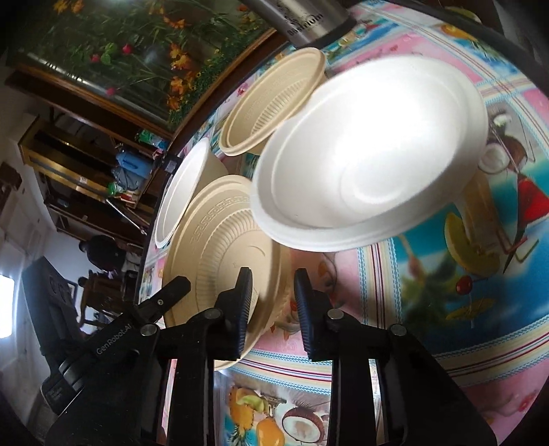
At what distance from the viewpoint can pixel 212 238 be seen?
0.194 metres

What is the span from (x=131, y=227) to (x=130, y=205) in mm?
1817

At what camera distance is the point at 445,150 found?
0.085 meters

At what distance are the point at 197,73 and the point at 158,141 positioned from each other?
594 mm

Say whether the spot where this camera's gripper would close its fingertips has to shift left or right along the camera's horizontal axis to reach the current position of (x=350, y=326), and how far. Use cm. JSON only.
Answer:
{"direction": "right", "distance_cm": 2.9}

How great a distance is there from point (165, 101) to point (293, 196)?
149.5 centimetres

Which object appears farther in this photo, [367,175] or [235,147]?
[235,147]

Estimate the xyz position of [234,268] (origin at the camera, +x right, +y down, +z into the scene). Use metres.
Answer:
(-0.031, 0.037, 0.178)

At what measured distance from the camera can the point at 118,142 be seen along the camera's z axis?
59.00 inches

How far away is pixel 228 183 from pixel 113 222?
4.064 m

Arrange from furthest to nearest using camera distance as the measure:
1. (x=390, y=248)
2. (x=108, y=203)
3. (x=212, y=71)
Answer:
(x=108, y=203), (x=212, y=71), (x=390, y=248)

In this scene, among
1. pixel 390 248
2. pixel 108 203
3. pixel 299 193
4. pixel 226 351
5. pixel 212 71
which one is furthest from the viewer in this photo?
pixel 108 203

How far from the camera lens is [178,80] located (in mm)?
971

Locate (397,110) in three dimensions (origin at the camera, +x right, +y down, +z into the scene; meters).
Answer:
(0.083, -0.074, 0.106)

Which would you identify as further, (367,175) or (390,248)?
(367,175)

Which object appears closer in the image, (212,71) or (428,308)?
(428,308)

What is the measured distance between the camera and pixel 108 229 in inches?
115.53

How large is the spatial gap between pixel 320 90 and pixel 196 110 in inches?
50.84

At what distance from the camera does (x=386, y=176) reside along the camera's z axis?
4.47 inches

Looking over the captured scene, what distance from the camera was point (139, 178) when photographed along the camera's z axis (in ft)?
5.288

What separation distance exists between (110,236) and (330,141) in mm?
4115

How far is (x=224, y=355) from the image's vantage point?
2.60 inches

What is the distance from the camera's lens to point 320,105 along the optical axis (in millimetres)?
131

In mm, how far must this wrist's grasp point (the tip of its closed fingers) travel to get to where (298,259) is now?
27

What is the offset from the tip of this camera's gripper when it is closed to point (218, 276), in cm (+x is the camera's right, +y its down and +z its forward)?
(-5.1, 1.2, 6.1)

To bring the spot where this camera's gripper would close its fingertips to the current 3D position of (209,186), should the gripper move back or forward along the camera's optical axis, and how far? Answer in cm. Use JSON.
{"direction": "forward", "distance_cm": 4.1}

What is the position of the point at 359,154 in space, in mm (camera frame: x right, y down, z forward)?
(60, -48, 130)
